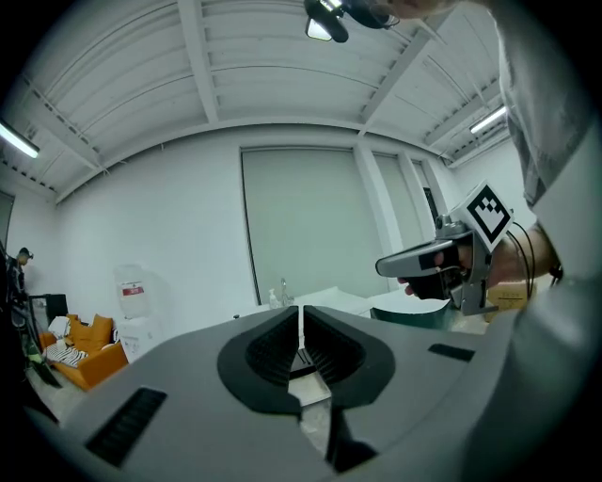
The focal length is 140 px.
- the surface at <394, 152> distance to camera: 6.8 ft
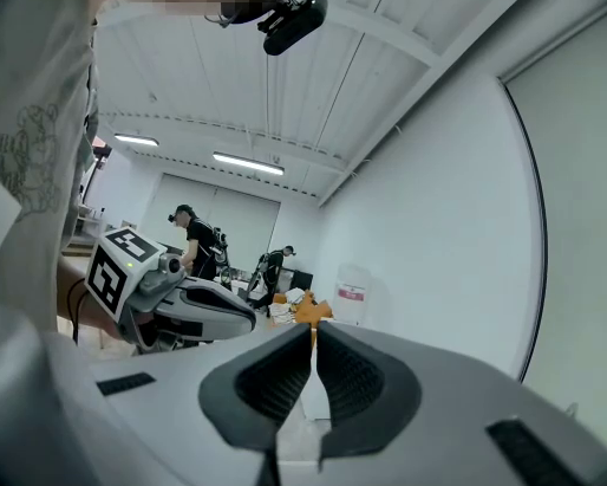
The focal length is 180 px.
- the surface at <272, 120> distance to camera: 6.7 ft
